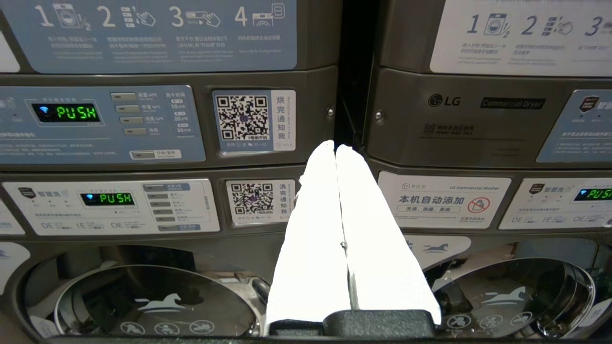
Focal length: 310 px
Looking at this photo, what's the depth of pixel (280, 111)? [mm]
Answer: 386 mm from the camera.
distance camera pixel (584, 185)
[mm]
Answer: Depth: 460 mm.
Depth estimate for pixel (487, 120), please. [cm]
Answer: About 39.2 cm from the camera.
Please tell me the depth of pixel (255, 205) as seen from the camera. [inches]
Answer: 18.6 in, roughly.
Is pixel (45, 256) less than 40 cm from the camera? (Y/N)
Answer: N
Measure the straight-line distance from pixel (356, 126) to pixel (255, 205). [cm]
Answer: Around 19.2 cm.
